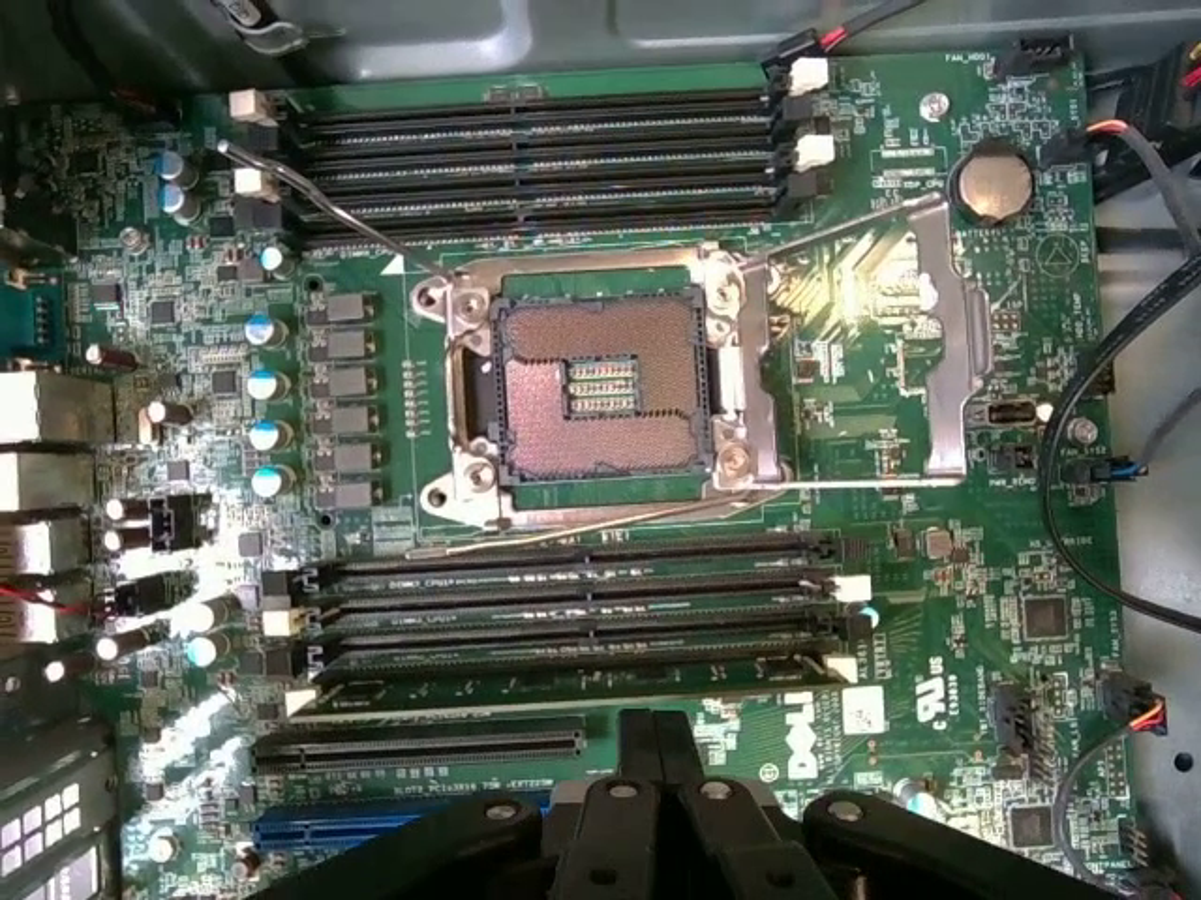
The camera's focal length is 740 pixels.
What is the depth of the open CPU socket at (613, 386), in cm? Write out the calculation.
True size ≈ 8.6 cm
Opposite edges: (450, 398), (759, 377)
Apparent size = √((759 - 450)² + (398 - 377)²) = 310 px
Distance from the camera = focal length × true size / apparent size = 740 × 8.6 / 310 = 20.5 cm
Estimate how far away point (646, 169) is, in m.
0.21
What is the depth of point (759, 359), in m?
0.20
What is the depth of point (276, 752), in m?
0.20
